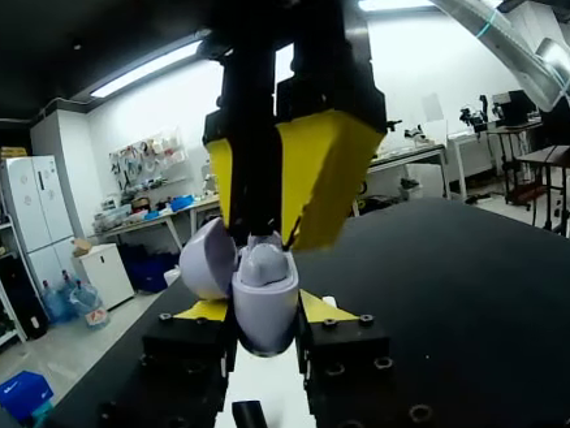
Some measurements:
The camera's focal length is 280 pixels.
[request] please estimate depth for pixel x=423, y=24
Use m. Tell me briefly.
[reply] 2.64 meters, roughly.
[request] Which sits closer to the camera, pixel x=407, y=135 or the pale earbud case near x=264, y=301, in this frame? Tell me briefly.
[reply] the pale earbud case near x=264, y=301
[request] I'd like to know the distance between pixel x=143, y=303 and the pale earbud case near x=264, y=301. Use m. Answer in a sentence.
[reply] I'd say 2.76 meters.
